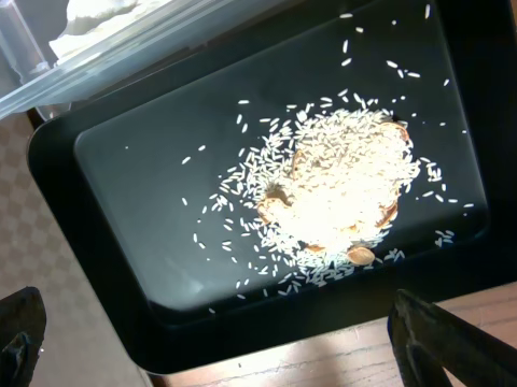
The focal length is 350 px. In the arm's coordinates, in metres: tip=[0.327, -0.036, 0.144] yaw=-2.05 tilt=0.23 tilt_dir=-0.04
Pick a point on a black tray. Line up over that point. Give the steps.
Black tray: pixel (113, 177)
Going straight down, the gripper lands at: (235, 193)
Gap right in the image ~ -0.087 m
Gap up in the image ~ 0.009 m
Image right, in the arm's axes = (cos(yaw), sin(yaw)) = (cos(-2.05), sin(-2.05)) = (-0.461, -0.887)
Image up, in the arm's axes = (-sin(yaw), cos(yaw)) = (0.887, -0.461)
Move = gap right * image right + gap up * image up = -0.087 * (-0.461, -0.887) + 0.009 * (0.887, -0.461) = (0.048, 0.073) m
New position = tip + move = (0.327, -0.036) + (0.048, 0.073) = (0.375, 0.037) m
Distance to move = sqrt(0.048**2 + 0.073**2) = 0.087 m
Lined up before moving (within 0.02 m)? 0.087 >= 0.02, so no
